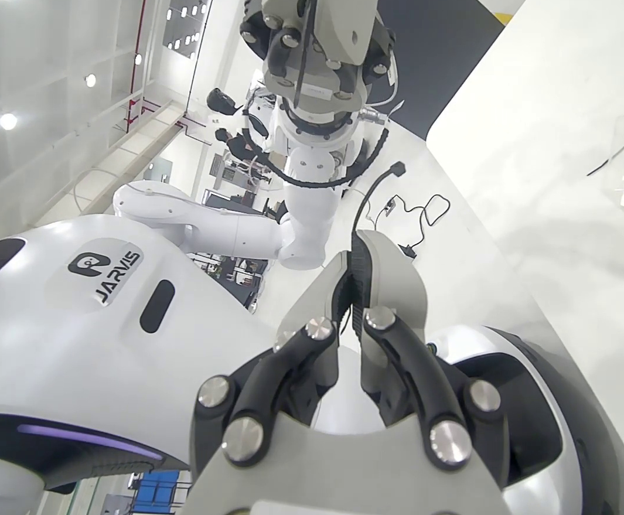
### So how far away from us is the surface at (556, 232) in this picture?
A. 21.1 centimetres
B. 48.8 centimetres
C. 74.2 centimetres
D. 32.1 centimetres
D

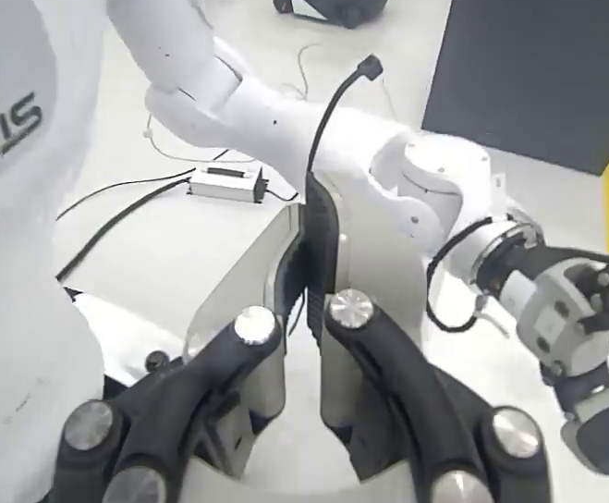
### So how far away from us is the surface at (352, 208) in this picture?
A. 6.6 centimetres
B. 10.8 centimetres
B

